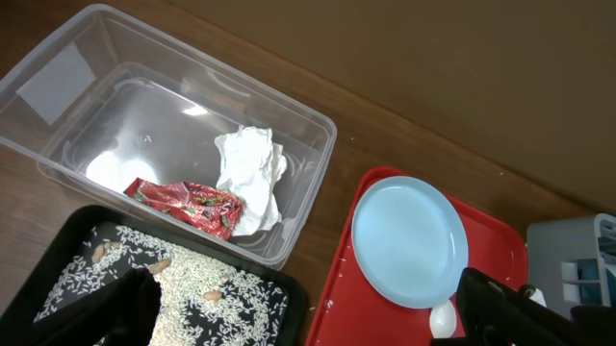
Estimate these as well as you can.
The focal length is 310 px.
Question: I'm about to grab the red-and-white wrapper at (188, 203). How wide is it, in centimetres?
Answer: Best guess: 5 cm.

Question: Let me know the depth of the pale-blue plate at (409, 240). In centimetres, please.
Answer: 46 cm or so.

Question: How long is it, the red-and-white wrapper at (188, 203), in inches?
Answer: Best guess, 5 in.

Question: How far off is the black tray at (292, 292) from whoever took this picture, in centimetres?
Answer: 39 cm, roughly.

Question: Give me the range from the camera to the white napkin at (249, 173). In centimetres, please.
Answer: It's about 39 cm away.

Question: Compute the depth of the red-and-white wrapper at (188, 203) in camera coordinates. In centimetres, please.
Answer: I'd say 38 cm.

